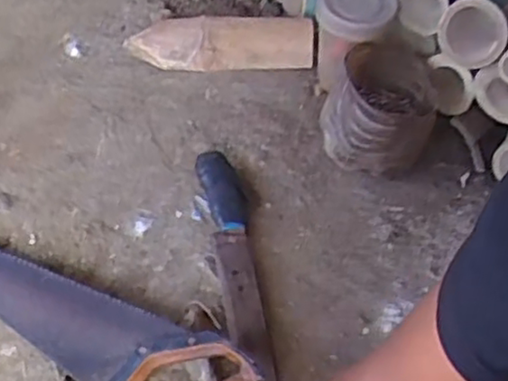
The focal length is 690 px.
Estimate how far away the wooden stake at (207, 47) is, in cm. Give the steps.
Endpoints: (123, 44), (313, 44)
Physical size ≈ 29.5 cm
Apparent size = 313 − 123 = 190 px
Depth = focal length × physical size / apparent size = 690 × 29.5 / 190 = 107.1 cm
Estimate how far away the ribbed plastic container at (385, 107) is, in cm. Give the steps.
Endpoints: (378, 41), (378, 174)
Physical size ≈ 18.4 cm
Apparent size = 174 − 41 = 133 px
Depth = focal length × physical size / apparent size = 690 × 18.4 / 133 = 95.5 cm
